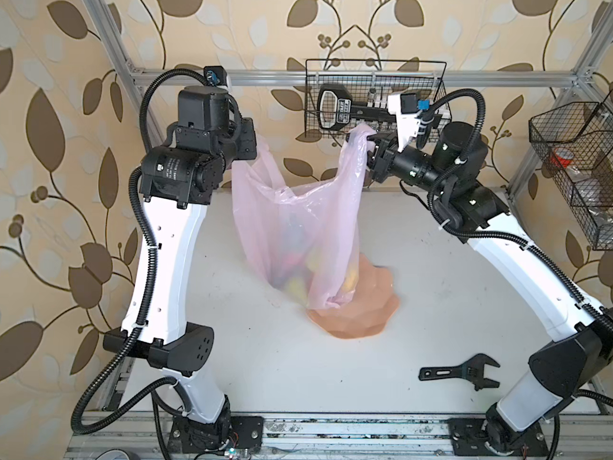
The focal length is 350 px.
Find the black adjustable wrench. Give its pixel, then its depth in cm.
(473, 368), 83.4 cm
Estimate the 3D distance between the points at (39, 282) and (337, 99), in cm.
72.8
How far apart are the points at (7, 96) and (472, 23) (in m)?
0.97
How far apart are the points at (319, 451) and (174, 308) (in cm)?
51.6
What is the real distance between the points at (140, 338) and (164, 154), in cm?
22.8
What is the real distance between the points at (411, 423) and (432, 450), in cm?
6.4
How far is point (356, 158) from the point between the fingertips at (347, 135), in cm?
5.3
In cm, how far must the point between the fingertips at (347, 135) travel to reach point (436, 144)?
17.2
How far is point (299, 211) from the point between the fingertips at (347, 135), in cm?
17.6
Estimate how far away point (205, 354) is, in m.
0.52
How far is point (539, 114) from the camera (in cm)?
85.0
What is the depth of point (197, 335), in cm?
48.6
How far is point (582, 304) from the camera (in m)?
0.44
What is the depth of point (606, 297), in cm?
86.1
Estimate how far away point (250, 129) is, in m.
0.57
